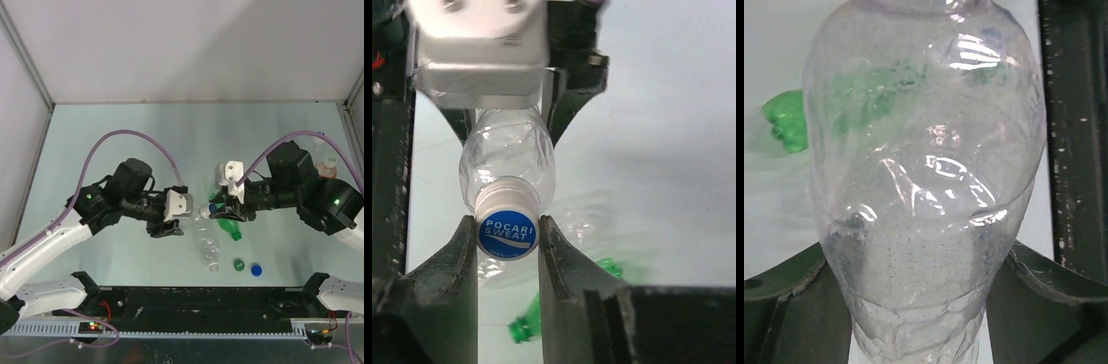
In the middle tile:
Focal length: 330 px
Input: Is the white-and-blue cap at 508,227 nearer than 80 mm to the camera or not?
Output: no
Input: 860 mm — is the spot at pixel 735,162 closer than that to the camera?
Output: yes
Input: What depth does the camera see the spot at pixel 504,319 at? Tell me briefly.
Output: 417 mm.
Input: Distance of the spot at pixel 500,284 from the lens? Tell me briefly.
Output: 427 mm or so.
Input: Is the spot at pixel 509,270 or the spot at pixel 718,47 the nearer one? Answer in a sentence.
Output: That's the spot at pixel 509,270.
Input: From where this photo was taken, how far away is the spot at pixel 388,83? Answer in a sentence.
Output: I'd say 451 mm.
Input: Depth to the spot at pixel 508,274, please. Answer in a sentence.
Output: That's 432 mm.
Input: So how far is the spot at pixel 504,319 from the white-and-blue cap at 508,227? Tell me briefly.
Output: 326 mm
